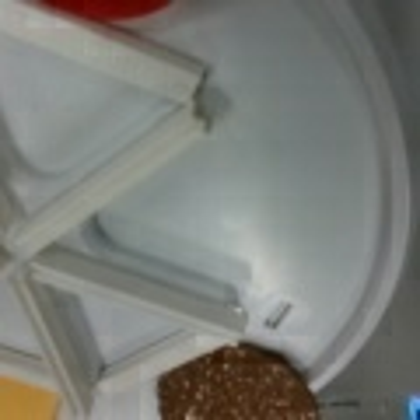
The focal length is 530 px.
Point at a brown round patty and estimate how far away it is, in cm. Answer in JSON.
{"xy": [243, 383], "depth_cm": 22.9}
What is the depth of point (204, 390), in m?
0.24
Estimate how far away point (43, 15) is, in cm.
14.3
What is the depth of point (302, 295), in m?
0.20
